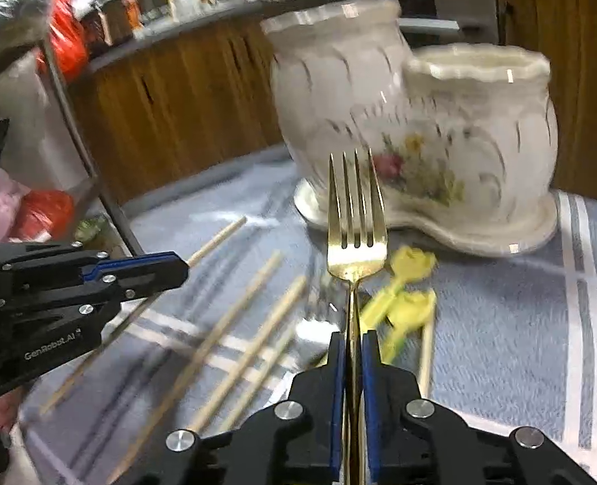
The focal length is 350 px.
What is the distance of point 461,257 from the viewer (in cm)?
21.0

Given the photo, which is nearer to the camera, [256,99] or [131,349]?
[131,349]

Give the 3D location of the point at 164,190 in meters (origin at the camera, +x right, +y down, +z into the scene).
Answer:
(-0.664, -0.257, 1.606)

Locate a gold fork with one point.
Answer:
(355, 216)

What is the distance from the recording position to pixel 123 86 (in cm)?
127.3

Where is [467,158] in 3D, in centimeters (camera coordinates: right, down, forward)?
(8.3, -4.3, 15.6)

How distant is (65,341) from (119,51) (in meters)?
1.53

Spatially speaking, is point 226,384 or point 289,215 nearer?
point 226,384

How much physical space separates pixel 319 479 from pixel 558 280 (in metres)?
0.19

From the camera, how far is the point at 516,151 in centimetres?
14.6

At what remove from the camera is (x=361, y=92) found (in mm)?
176

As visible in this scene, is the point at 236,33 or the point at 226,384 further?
the point at 236,33

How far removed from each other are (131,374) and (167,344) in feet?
0.11

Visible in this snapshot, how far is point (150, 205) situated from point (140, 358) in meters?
1.58

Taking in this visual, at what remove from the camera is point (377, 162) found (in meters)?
0.20

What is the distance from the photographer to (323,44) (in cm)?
16.7

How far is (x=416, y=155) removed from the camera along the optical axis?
0.18 m

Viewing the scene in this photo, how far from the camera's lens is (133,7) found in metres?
1.51
